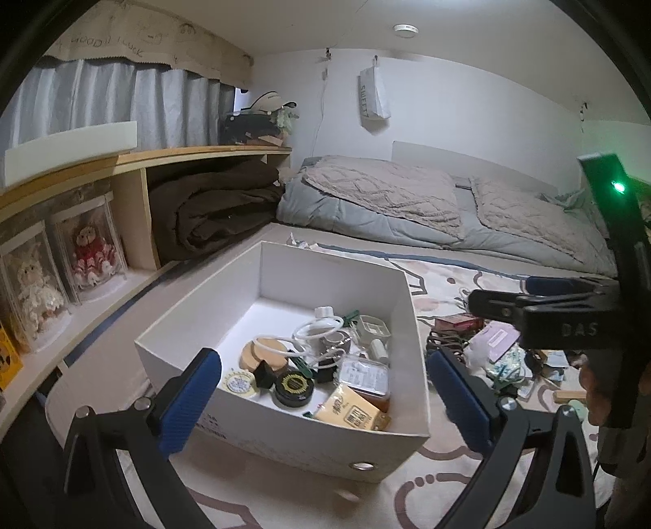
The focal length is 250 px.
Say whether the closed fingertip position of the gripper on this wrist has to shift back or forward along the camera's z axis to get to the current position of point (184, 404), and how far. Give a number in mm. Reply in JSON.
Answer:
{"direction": "back", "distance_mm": 59}

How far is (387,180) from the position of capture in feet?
3.252

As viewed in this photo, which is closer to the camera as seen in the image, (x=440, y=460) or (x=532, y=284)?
(x=532, y=284)

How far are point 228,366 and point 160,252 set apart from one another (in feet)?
1.189

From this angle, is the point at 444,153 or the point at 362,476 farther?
the point at 444,153

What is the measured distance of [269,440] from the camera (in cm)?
18.0

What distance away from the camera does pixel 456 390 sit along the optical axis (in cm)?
7.8

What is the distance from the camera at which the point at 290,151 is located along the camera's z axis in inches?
49.66

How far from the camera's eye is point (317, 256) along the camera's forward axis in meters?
0.429

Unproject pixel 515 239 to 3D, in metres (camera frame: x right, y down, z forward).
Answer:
(0.839, -0.175, 0.842)

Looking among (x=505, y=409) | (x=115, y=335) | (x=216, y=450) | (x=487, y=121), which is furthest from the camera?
(x=487, y=121)

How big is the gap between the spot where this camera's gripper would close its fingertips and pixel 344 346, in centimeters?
23.5

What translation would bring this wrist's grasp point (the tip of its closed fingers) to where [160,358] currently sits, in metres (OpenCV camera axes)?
(-0.134, 0.030, 0.037)

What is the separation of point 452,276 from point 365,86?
3.403ft

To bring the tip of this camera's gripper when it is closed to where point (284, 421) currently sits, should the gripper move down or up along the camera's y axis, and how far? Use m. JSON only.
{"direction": "down", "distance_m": 0.067}

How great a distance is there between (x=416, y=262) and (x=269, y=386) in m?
0.524

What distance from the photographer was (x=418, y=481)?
185 mm

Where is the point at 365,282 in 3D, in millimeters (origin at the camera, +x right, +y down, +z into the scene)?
(73, 4, 427)

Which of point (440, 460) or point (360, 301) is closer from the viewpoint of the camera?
point (440, 460)

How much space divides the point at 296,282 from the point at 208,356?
0.361 m

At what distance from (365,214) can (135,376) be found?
2.850 ft

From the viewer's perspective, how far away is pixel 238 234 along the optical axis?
0.736 metres

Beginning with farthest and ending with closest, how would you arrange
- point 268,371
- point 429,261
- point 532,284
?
1. point 429,261
2. point 268,371
3. point 532,284

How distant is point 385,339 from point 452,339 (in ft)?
0.363

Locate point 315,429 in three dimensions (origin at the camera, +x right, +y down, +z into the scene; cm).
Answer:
(-0.6, 10.7, 15.5)

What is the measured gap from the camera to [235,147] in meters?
0.741

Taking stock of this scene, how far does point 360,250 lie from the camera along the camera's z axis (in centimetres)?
81.5
